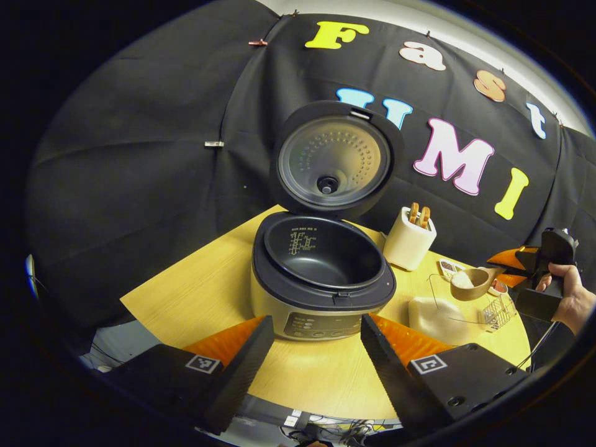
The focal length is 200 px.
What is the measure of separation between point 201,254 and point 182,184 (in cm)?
49.2

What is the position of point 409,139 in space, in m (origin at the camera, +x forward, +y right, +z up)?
(0.669, 0.456, 0.409)

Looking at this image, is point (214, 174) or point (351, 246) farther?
point (214, 174)

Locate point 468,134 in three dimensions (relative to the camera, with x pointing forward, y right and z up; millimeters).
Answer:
(547, 741, 467)

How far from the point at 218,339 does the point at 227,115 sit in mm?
1023

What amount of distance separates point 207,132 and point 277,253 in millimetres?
752

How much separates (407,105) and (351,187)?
648mm

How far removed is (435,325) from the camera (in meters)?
0.300

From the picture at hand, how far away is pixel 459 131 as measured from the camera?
56.2cm

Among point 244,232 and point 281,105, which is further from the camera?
point 281,105

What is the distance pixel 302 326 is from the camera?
0.774 feet

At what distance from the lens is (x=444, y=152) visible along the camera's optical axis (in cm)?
63.0

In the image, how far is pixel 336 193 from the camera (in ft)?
1.293

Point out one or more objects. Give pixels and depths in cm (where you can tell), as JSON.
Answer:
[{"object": "rice cooker", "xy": [318, 305], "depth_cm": 21.6}, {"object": "wooden spoon", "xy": [470, 282]}, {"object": "rice container", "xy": [442, 310], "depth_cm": 35.0}]

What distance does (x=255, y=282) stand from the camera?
252 millimetres

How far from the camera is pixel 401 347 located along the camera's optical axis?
0.080 meters

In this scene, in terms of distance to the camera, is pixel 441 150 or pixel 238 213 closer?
pixel 441 150

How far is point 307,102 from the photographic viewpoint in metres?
0.743
